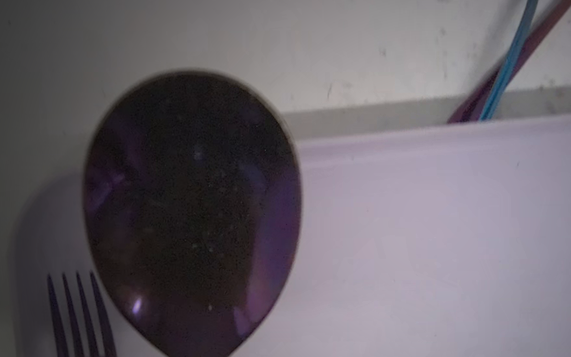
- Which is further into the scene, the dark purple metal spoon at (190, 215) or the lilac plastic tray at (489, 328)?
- The lilac plastic tray.
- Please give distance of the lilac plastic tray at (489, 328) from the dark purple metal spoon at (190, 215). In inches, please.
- Approximately 7.3 in.
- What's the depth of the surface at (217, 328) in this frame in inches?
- Approximately 3.4 in.
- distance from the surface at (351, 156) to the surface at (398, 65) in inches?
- Approximately 1.8 in.
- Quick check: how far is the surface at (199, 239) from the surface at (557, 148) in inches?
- Approximately 8.5 in.
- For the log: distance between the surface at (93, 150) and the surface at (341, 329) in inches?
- Approximately 6.0 in.
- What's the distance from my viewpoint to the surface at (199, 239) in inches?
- Approximately 3.4 in.
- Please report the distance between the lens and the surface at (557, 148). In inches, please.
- Approximately 9.7 in.
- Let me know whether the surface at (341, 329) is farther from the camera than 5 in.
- Yes.
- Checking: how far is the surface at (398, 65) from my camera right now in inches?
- Approximately 8.9 in.
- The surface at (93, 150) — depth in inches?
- Approximately 3.2 in.
